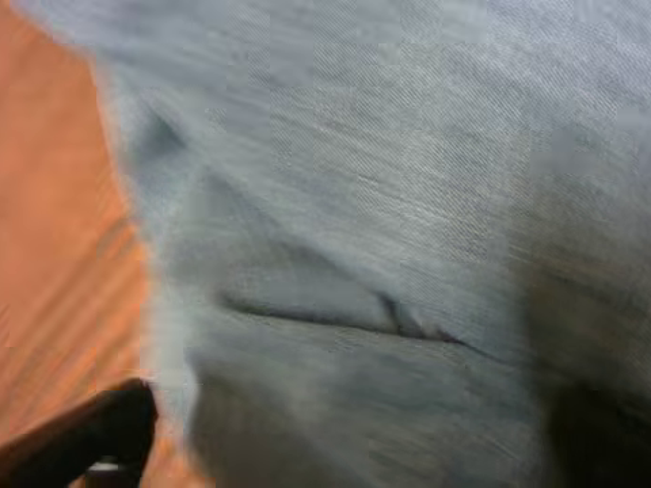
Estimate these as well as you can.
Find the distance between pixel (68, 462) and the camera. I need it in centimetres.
7.0 centimetres
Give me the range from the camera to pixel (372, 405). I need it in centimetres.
10.1 centimetres
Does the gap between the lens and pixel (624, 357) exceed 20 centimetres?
no
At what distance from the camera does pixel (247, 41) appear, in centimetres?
11.2 centimetres
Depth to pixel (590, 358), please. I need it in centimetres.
8.8 centimetres
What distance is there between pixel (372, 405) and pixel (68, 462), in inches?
2.3 inches
